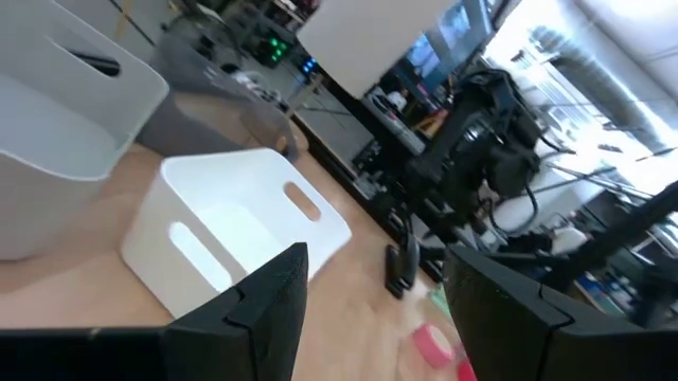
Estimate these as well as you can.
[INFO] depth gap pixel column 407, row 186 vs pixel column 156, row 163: 407 millimeters
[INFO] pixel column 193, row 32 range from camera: 2485 millimeters
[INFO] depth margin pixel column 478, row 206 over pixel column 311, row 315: 221 millimeters
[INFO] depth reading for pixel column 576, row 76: 4230 millimeters
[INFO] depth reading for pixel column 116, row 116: 327 millimeters
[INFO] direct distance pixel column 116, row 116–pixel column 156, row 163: 59 millimeters
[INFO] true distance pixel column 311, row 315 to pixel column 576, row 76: 5121 millimeters
